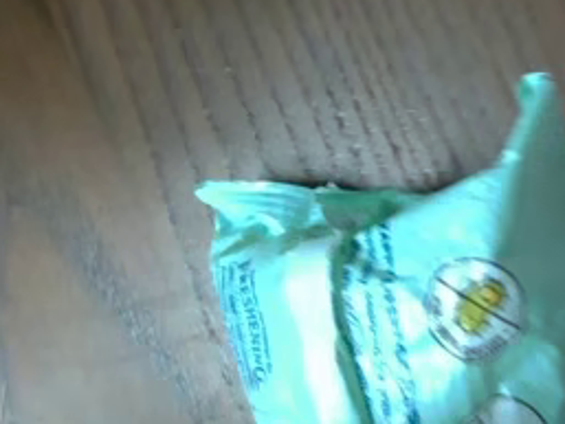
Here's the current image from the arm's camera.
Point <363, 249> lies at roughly 9.2 cm from the camera.
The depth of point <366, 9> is 13.5 cm.
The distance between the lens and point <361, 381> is 9.1 cm.
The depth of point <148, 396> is 16.9 cm.
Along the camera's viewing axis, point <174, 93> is 16.0 cm out.
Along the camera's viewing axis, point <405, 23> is 13.1 cm out.
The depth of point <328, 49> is 13.9 cm.
